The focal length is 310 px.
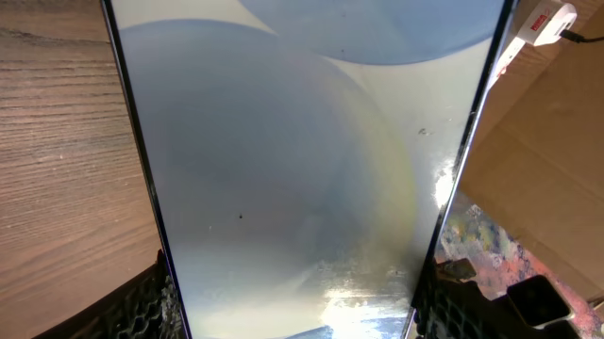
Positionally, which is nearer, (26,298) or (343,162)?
(343,162)

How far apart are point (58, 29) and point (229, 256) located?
0.14 meters

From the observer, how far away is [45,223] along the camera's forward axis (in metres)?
0.21

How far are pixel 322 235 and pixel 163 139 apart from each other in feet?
0.15

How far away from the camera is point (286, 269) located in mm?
87

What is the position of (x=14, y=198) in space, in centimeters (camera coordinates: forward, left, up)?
(18.3, 17.4, -1.7)

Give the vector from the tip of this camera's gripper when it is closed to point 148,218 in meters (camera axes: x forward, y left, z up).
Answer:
(0.172, 0.134, -0.009)

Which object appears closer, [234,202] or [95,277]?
[234,202]

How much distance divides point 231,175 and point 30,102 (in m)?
0.15

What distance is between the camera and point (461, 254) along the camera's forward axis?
3.238 feet

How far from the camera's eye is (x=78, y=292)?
0.926ft

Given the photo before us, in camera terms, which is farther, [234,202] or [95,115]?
[95,115]

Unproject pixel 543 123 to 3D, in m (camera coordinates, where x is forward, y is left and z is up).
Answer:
(0.734, -0.580, 0.112)

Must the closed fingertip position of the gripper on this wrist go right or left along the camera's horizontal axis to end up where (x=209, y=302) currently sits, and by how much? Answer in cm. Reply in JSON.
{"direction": "left", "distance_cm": 2.7}

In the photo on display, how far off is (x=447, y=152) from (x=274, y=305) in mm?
67

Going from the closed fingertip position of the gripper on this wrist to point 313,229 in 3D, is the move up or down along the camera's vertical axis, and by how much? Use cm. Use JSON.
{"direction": "up", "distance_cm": 1.8}

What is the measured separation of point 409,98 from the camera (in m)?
0.06

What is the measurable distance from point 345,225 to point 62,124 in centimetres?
17.6

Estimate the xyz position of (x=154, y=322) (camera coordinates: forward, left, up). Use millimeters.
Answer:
(80, 39, -40)

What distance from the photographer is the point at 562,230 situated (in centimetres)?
75.6

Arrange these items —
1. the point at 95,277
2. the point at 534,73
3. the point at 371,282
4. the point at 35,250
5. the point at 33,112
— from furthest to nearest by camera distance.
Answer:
1. the point at 534,73
2. the point at 95,277
3. the point at 35,250
4. the point at 33,112
5. the point at 371,282

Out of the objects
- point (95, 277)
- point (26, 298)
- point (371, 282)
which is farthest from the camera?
point (95, 277)

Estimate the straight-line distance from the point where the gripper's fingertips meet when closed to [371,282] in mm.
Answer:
22

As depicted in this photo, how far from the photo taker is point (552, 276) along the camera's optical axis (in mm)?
794

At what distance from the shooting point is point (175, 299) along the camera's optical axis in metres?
0.09

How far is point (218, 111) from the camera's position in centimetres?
6.3
